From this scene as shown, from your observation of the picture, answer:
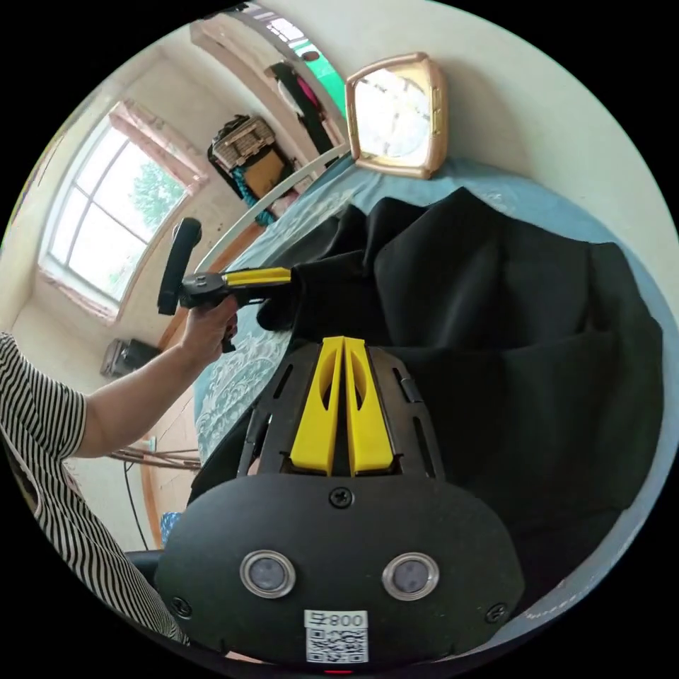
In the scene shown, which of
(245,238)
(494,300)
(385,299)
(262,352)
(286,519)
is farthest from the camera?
(245,238)

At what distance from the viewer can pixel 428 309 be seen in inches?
8.87

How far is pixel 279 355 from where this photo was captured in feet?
1.216

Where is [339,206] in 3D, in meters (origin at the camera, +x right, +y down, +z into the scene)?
(-0.009, -0.400, 0.492)

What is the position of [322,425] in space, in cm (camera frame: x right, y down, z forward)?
(-0.7, 2.9, 7.0)

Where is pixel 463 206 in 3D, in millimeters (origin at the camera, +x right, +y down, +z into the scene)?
(180, -207, 220)

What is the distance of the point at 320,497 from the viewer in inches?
1.74

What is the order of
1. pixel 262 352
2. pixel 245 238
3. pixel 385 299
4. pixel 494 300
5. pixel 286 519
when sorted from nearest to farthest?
1. pixel 286 519
2. pixel 494 300
3. pixel 385 299
4. pixel 262 352
5. pixel 245 238

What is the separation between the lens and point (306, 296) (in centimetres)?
30.4

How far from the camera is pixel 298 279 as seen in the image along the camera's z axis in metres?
0.292

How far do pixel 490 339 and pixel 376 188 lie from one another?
20.40 inches

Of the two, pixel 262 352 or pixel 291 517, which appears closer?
pixel 291 517

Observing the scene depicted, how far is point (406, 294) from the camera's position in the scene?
24.1cm

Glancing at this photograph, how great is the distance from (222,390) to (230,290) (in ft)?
0.934

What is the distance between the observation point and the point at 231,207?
2.051 metres

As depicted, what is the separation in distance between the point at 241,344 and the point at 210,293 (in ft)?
0.822

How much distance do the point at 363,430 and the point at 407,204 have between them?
15.34 inches

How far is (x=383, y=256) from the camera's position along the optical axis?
28.4 cm

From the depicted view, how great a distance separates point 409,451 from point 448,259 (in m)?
0.246

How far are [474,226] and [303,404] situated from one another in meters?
0.314

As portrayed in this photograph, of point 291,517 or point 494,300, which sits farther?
point 494,300

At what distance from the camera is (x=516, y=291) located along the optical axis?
0.567 feet

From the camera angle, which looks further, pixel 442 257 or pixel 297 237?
pixel 297 237
